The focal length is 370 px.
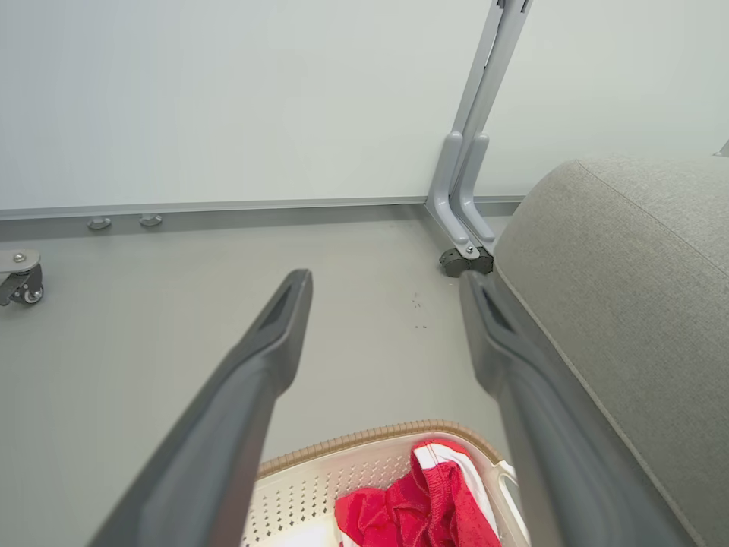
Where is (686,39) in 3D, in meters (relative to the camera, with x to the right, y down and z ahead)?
(0.713, -0.517, 0.753)

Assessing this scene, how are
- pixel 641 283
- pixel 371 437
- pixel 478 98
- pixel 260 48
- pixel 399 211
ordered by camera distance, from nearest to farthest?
pixel 371 437
pixel 641 283
pixel 260 48
pixel 478 98
pixel 399 211

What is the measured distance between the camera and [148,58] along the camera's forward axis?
0.506 meters

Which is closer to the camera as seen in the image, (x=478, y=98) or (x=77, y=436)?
(x=77, y=436)

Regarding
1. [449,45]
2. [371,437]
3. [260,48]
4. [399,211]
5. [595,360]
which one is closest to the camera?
[371,437]

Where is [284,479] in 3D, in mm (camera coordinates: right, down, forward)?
(-71, 185, 338)

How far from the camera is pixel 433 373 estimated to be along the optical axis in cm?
59.6

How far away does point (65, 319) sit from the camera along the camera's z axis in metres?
0.556

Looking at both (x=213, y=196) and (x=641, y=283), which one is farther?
(x=213, y=196)

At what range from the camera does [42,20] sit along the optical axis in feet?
1.443

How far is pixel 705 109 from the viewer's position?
0.926 m

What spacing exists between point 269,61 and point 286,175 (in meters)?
0.199

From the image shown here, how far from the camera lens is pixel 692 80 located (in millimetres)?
842

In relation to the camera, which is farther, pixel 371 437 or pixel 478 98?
pixel 478 98

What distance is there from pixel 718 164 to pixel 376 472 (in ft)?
2.128

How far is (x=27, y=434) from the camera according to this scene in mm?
442

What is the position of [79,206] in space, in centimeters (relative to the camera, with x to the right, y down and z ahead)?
(-47.7, -11.2, 61.9)

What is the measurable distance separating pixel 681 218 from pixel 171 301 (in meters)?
0.716

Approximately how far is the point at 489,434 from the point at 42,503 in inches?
21.62

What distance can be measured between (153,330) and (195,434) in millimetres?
588

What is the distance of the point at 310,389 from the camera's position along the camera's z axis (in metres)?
0.543

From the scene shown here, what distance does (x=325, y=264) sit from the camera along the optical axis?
735 millimetres

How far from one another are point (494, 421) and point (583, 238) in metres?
0.293
